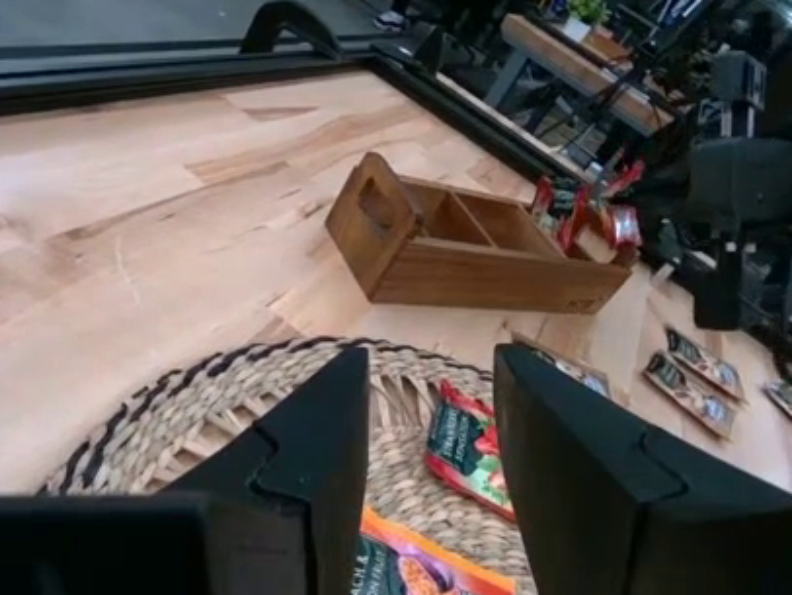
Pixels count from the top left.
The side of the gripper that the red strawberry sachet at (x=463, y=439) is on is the right.
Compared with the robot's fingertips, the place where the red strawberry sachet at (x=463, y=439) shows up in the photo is lower.
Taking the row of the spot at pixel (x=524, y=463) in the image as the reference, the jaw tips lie above it.
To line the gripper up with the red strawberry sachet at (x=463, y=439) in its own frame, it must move 0.132 m down.
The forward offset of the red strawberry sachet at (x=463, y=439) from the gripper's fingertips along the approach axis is 0.169 m.
